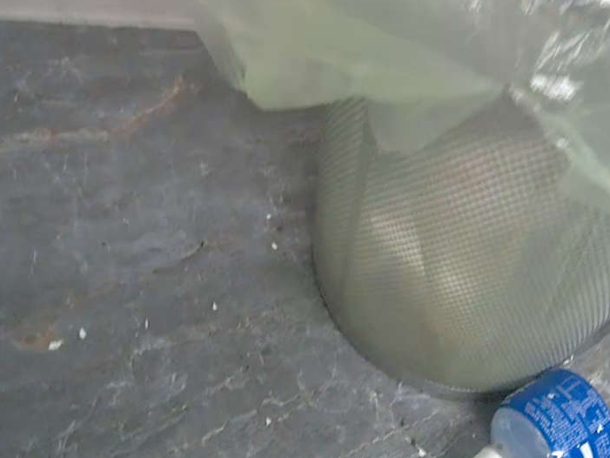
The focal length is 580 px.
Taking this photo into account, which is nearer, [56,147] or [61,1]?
[56,147]

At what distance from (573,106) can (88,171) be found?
1.211 feet

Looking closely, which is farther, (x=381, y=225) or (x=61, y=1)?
(x=61, y=1)

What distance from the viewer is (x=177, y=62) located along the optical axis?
0.521 meters

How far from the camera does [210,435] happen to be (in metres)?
0.351

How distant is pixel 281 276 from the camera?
0.414m

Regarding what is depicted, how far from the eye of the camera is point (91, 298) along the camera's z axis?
1.299ft

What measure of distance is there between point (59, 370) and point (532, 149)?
0.297 meters

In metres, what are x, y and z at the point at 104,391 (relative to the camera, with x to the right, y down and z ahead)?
(-0.106, 0.085, 0.364)

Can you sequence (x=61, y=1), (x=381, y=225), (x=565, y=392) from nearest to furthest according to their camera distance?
(x=381, y=225) < (x=565, y=392) < (x=61, y=1)

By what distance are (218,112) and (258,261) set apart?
0.444 feet

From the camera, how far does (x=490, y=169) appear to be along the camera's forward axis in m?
0.210

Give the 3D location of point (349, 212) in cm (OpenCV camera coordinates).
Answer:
(2.6, -0.8, 31.5)

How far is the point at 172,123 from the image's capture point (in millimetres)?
482

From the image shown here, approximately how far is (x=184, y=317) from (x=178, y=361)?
0.092ft

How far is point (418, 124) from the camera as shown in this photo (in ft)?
0.598

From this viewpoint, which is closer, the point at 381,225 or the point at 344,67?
the point at 344,67

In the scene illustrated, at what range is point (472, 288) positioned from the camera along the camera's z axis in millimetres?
269

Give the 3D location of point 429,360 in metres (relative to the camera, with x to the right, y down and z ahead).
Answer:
(0.075, 0.072, 0.340)

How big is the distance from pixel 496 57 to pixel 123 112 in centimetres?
37.9

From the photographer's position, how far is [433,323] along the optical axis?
30.9 centimetres

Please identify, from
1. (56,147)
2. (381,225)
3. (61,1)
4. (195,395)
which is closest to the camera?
(381,225)

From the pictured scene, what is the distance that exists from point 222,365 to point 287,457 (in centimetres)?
6.7
